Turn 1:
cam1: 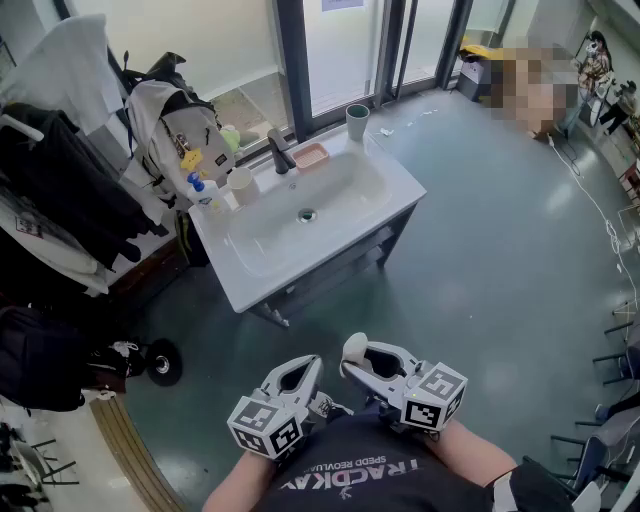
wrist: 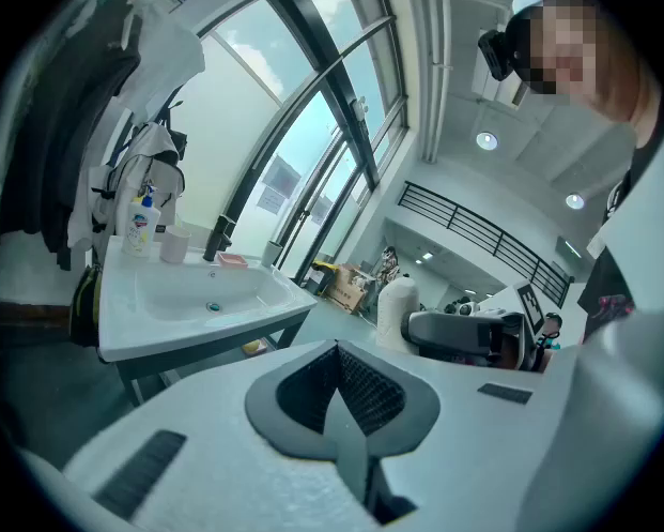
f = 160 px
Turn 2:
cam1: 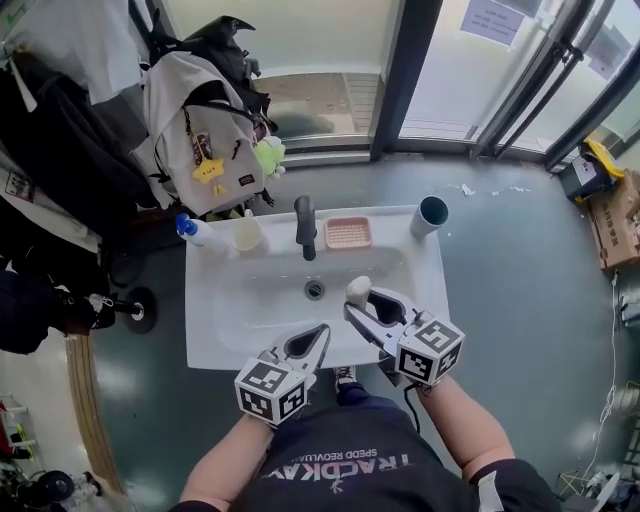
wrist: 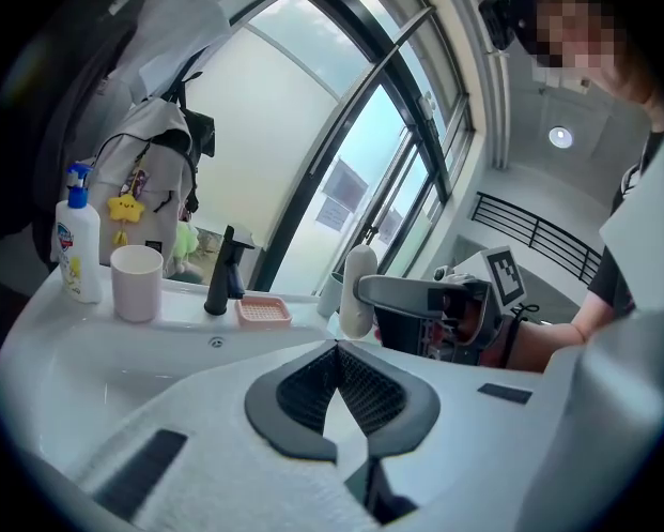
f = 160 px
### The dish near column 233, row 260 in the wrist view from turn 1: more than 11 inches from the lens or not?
Yes

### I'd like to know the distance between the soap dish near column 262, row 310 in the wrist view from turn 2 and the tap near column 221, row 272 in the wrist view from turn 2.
About 5.3 inches apart.

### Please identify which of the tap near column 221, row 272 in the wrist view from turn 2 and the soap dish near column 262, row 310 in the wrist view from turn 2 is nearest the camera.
The tap is nearer the lens.

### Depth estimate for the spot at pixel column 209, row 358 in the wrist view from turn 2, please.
9.5 inches or so.

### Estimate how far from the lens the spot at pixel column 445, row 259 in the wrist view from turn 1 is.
About 173.2 inches from the camera.

